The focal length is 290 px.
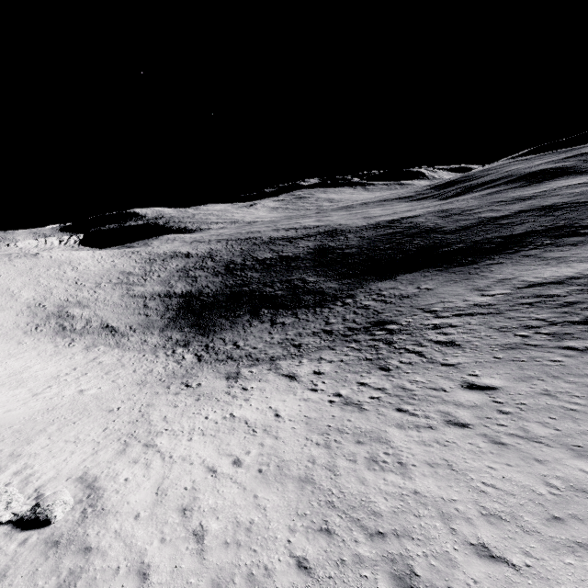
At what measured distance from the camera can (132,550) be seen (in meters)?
8.21

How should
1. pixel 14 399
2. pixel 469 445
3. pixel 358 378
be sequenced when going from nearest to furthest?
pixel 469 445 → pixel 358 378 → pixel 14 399

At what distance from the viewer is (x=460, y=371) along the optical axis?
15344mm

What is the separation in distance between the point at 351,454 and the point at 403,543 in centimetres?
397

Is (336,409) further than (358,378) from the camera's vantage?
No

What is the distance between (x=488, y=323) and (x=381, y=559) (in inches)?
714

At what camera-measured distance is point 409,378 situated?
16250 millimetres

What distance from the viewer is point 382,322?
28.0m

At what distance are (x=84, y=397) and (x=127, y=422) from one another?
970 centimetres

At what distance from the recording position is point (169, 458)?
13.2m

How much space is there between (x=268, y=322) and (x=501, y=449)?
31789mm

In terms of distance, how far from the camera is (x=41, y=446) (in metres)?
16.3

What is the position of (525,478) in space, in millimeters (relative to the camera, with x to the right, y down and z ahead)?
(6467, 5135, 8195)

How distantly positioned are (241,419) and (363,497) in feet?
29.7

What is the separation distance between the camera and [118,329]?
47.4 m

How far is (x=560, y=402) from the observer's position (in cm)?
1095

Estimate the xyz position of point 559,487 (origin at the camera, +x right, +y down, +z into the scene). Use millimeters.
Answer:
(6931, 5057, 7688)

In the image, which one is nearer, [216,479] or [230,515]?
[230,515]

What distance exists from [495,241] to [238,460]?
4289 cm

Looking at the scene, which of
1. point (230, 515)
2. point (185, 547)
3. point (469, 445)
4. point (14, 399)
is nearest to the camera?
point (185, 547)

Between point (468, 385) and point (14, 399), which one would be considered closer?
point (468, 385)

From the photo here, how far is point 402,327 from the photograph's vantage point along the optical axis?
2494 cm

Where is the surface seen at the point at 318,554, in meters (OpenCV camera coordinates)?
(0.60, 6.40, 7.23)
